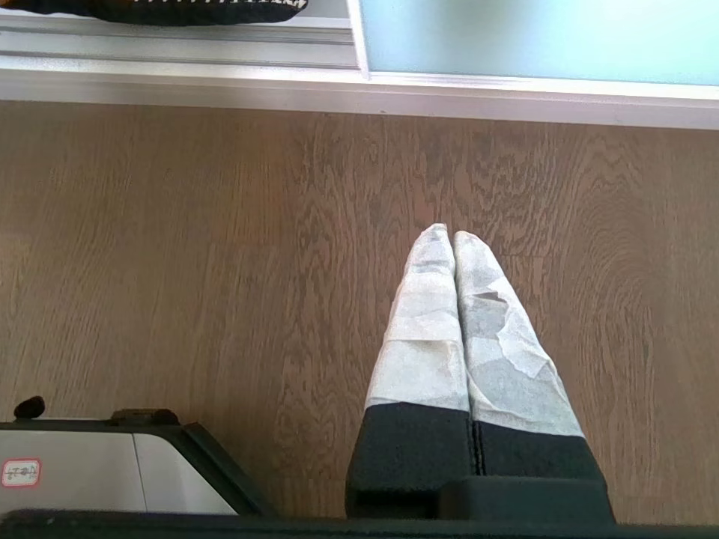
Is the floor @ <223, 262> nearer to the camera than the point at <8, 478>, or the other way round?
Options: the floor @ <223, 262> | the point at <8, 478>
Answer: the point at <8, 478>
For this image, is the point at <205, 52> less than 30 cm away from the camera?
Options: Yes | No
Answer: No
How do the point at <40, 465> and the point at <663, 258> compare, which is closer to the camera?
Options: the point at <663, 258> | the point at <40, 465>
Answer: the point at <40, 465>
